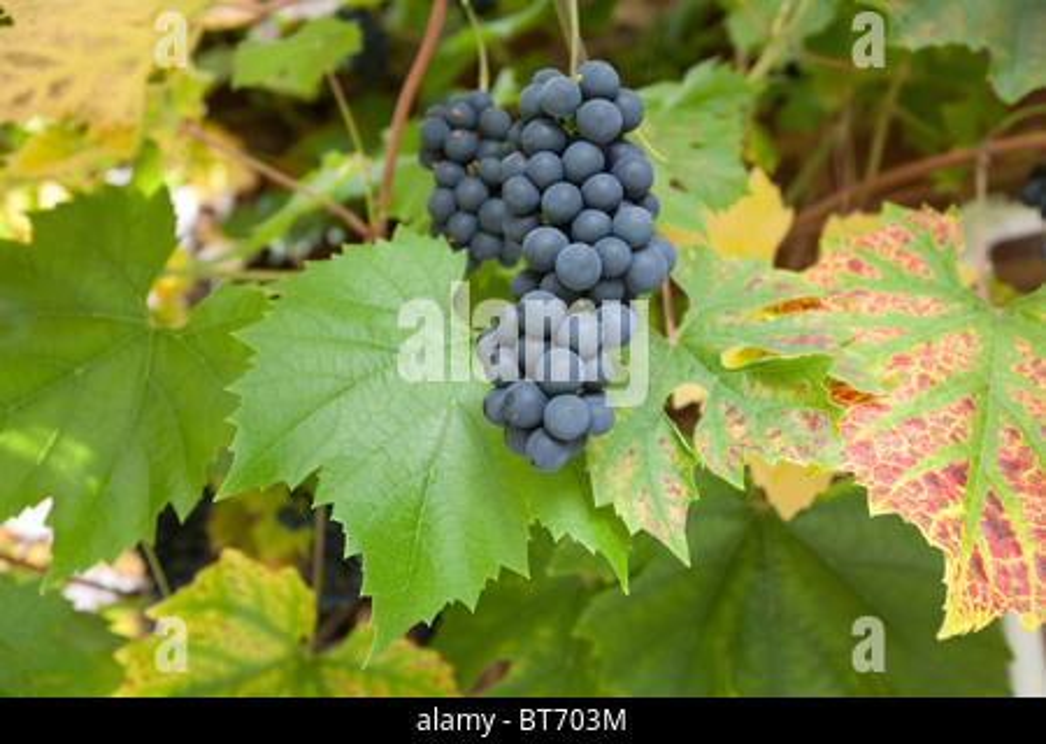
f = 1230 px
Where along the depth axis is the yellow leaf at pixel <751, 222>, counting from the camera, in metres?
About 0.477 metres
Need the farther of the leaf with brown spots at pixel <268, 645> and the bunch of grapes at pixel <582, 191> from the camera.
The leaf with brown spots
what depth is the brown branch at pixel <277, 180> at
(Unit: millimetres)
About 507 millimetres
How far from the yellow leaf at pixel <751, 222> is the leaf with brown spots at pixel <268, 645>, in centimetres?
About 26.1 centimetres
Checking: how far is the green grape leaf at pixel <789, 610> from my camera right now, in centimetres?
About 51.3 centimetres
